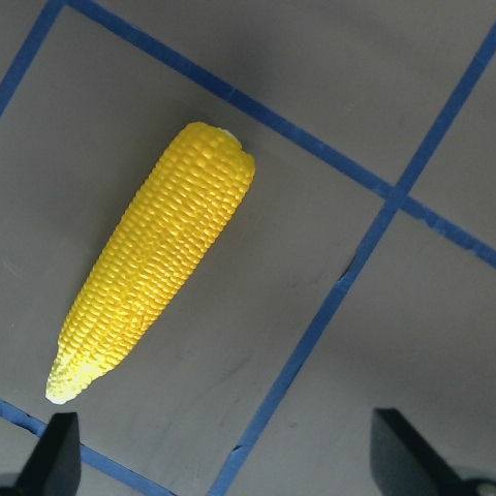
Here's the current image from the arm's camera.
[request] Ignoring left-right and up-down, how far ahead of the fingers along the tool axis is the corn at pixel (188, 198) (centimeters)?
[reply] 9.7
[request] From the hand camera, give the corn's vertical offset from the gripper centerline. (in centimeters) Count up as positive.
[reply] +7.4
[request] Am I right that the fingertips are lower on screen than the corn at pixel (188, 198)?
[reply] yes
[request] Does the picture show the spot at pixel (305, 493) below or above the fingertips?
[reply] below
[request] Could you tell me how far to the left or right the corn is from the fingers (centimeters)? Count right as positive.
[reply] -1.0
